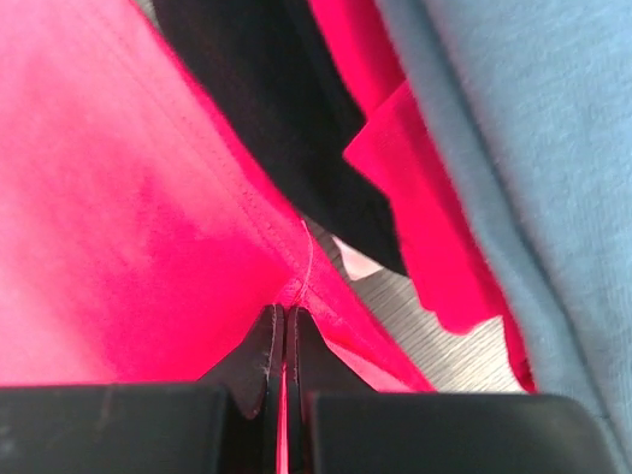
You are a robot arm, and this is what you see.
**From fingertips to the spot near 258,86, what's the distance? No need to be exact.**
73 mm

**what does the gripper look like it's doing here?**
gripping a piece of fabric

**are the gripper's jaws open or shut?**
closed together

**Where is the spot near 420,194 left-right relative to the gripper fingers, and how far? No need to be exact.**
Right by 31 mm

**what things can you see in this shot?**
red, black and grey-blue fabrics, a gripper, a greyish surface

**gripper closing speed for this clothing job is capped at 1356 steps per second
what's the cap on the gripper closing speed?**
it's capped at 1356 steps per second.

